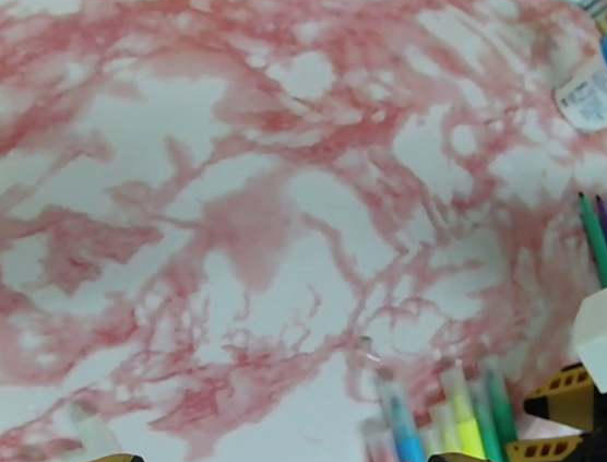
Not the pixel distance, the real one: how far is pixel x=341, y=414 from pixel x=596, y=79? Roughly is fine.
39 cm
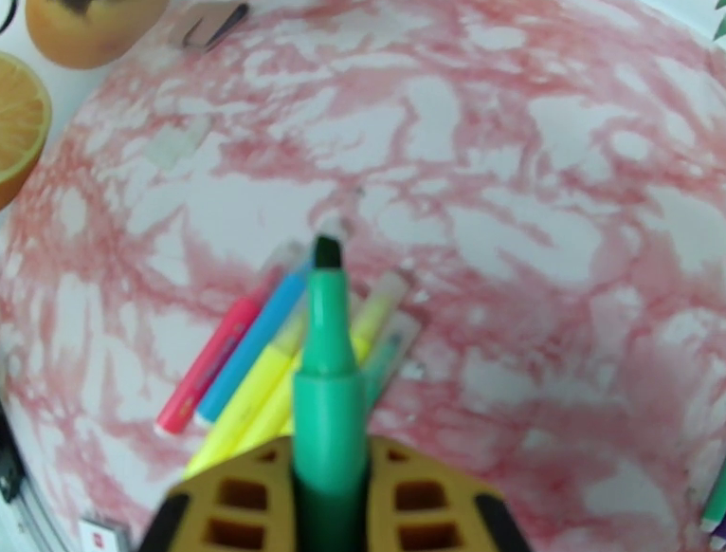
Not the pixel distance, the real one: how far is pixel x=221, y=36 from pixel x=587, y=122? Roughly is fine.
36 cm
